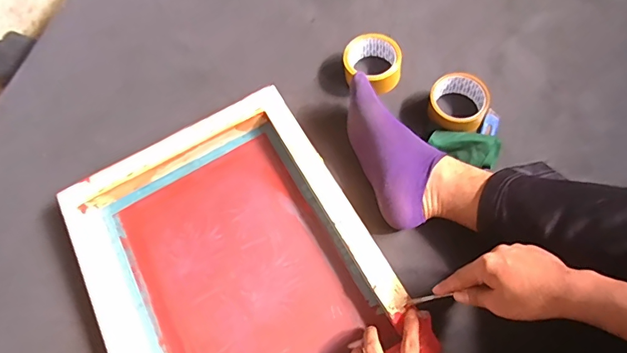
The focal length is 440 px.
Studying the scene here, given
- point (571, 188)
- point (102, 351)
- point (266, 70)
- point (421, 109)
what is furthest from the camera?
point (266, 70)

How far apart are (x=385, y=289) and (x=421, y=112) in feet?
0.93

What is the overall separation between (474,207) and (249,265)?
0.33m

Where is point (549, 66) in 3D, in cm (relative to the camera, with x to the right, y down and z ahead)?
(38.3, -17.8, 68.8)

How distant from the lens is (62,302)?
0.68m

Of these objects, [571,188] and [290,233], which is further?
[290,233]

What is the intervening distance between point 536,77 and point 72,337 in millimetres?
797

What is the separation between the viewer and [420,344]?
54.5 cm

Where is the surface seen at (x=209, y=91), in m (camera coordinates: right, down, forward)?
(-0.180, -0.149, 0.786)

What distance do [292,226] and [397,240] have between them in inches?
6.17

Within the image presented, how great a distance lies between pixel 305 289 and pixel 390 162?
21.7 centimetres

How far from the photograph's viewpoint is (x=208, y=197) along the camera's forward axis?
0.70 m

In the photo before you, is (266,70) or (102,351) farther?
(266,70)

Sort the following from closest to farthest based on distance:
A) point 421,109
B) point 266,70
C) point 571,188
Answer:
point 571,188 < point 421,109 < point 266,70

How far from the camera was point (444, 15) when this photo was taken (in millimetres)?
767

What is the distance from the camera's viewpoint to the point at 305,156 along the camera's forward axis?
67.1 cm

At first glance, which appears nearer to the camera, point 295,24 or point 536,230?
point 536,230

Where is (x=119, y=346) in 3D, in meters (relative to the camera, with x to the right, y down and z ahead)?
(-0.253, 0.222, 0.610)

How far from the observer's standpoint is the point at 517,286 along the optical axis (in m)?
0.45

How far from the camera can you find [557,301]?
1.392 feet

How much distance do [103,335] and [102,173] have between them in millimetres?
234

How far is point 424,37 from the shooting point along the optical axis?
2.495 ft

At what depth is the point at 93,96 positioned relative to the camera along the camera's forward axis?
32.53 inches
